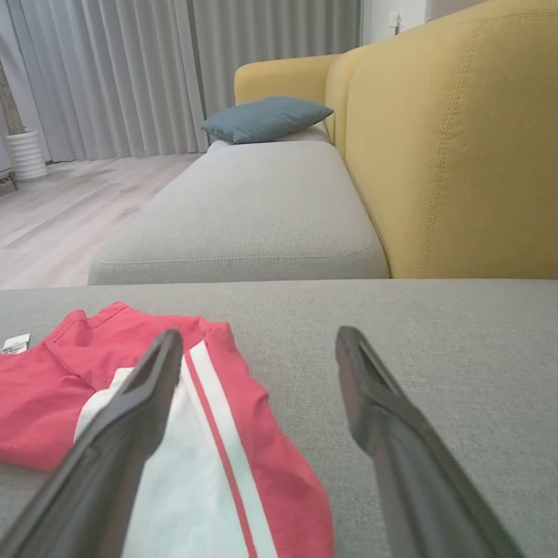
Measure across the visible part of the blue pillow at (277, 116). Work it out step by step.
True size: about 53.1 cm
Edges: (209, 133), (323, 106)
Apparent size = sqrt((323 - 209)^2 + (133 - 106)^2) = 117 px
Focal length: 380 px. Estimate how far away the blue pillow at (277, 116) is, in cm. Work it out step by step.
Distance = focal length * true size / apparent size = 380 * 53.1 / 117 = 172.5 cm
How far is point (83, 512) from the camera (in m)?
0.06
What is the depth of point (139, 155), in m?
3.79
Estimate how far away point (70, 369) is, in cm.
31.1
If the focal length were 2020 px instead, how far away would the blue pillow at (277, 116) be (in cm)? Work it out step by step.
Distance = focal length * true size / apparent size = 2020 * 53.1 / 117 = 916.8 cm
